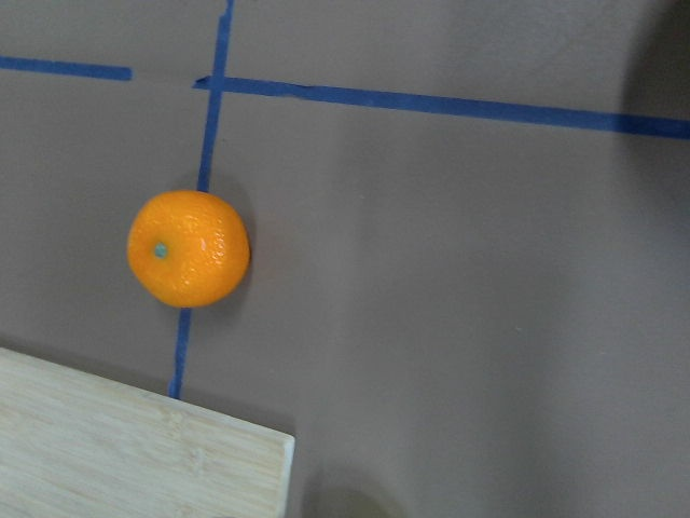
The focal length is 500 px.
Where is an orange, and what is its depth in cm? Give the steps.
Location: (188, 245)
Endpoints: (127, 249), (248, 249)
Apparent span = 248 - 127 = 121 px
True span ~ 7.4 cm
Depth = focal length * true span / apparent span = 500 * 7.4 / 121 = 30.6 cm
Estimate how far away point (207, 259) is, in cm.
30.3
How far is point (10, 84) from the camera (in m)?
0.404
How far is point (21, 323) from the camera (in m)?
0.413
